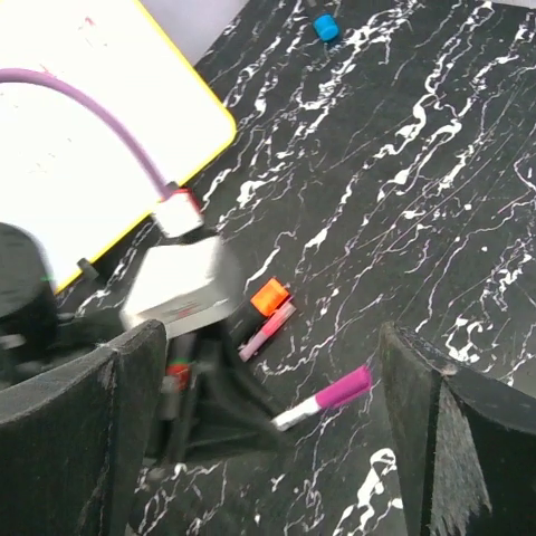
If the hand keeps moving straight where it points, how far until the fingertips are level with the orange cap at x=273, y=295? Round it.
22 centimeters

